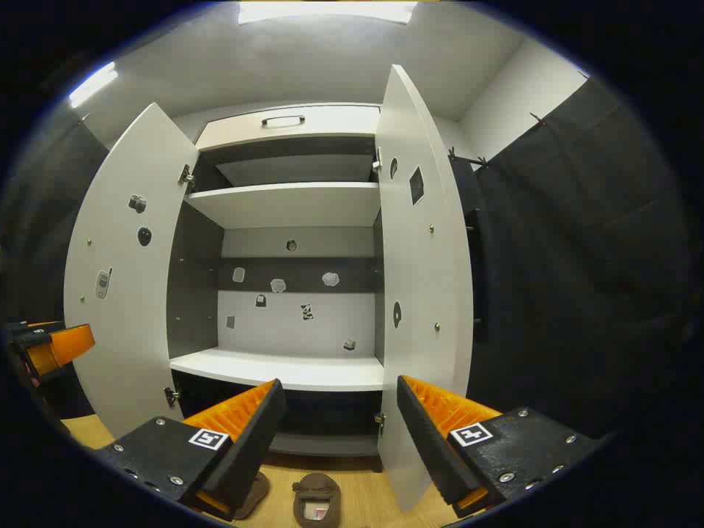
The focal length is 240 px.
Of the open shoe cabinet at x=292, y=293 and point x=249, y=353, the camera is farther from the open shoe cabinet at x=292, y=293.
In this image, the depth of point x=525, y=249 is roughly seventy-eight centimetres.
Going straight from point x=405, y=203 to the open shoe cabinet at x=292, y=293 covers fifty-two centimetres.
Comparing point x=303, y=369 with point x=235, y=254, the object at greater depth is point x=235, y=254.
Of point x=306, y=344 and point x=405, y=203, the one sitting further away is point x=306, y=344.
